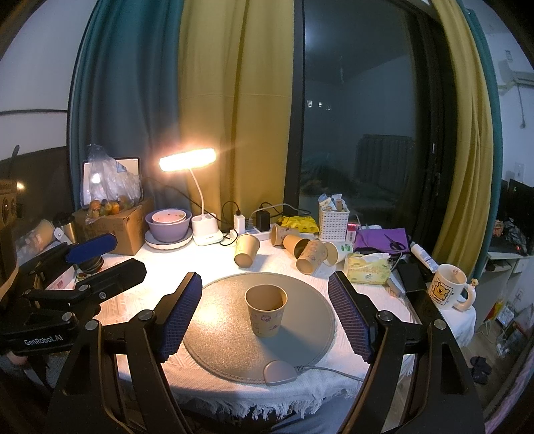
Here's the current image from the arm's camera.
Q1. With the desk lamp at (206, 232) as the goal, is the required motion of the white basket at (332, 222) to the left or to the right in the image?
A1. left

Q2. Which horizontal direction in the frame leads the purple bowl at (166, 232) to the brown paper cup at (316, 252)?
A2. right

